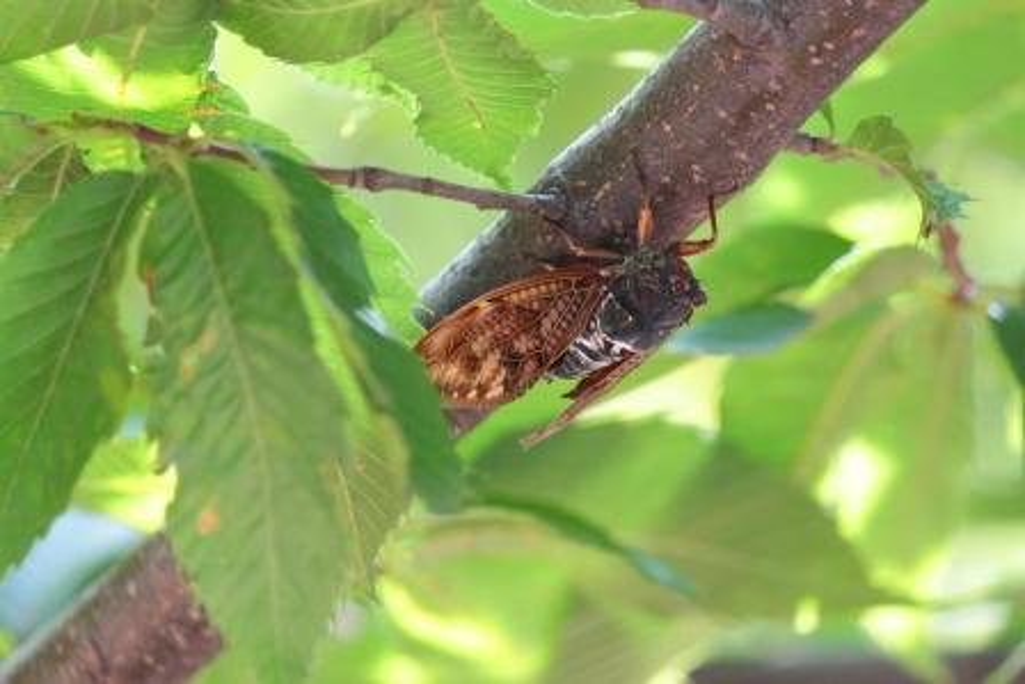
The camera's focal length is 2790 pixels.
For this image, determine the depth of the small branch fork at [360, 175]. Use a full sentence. The image puts the small branch fork at [360, 175] at a depth of 45.7 cm.
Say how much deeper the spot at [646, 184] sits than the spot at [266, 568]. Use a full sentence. Depth-wise, the spot at [646, 184] exceeds the spot at [266, 568] by 7.2 cm.
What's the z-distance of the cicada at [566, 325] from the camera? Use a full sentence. From the lens, the cicada at [566, 325] is about 50.1 cm away.
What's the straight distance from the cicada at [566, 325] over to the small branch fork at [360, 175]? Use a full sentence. The straight-line distance between the cicada at [566, 325] and the small branch fork at [360, 175] is 6.1 cm.
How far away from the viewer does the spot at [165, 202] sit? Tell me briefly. The depth of the spot at [165, 202] is 42.5 cm.
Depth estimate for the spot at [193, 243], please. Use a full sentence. The camera sees the spot at [193, 243] at a depth of 41.5 cm.
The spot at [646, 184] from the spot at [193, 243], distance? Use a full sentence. Taking depth into account, the spot at [646, 184] and the spot at [193, 243] are 10.0 cm apart.
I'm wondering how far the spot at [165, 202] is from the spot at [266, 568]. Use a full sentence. As the crow flies, the spot at [266, 568] to the spot at [165, 202] is 5.9 cm.
